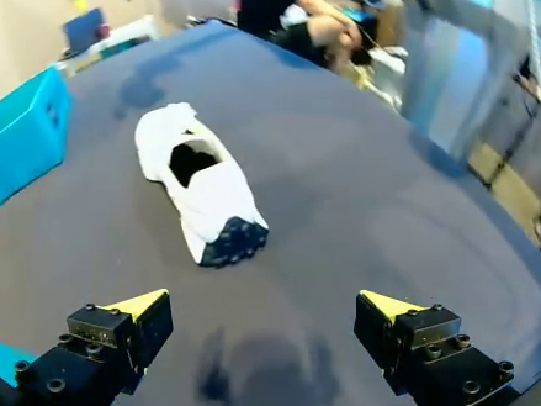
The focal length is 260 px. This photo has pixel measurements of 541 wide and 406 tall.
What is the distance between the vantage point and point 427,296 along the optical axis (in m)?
0.249

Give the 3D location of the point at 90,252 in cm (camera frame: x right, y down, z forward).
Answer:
(-24.4, 6.9, 29.0)

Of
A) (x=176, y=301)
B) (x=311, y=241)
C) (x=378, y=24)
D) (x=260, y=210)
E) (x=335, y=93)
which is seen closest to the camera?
(x=176, y=301)

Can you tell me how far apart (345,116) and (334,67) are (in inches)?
49.01

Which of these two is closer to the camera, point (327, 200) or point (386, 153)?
point (327, 200)

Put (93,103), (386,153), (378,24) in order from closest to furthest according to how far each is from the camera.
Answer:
(386,153) → (93,103) → (378,24)

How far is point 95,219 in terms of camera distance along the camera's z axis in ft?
1.060

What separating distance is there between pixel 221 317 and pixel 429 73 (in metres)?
0.771

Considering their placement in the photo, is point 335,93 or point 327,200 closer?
point 327,200

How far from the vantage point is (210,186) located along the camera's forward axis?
215 millimetres

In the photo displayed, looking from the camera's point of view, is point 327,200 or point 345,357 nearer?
point 345,357

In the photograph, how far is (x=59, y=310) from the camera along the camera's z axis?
0.234m

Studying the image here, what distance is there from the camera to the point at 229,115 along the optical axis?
460 millimetres

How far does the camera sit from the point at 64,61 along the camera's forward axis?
44.55 inches

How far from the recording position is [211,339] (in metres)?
0.232

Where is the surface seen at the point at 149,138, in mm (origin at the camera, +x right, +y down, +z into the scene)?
(-167, -88, 327)

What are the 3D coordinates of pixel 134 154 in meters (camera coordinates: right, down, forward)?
(-0.236, -0.083, 0.405)

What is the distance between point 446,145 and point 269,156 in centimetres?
64.9

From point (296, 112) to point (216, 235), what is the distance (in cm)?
31.1

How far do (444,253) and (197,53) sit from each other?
2.626ft

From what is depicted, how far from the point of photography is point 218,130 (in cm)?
43.4

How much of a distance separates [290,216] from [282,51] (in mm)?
567

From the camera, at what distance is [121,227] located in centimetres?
31.5
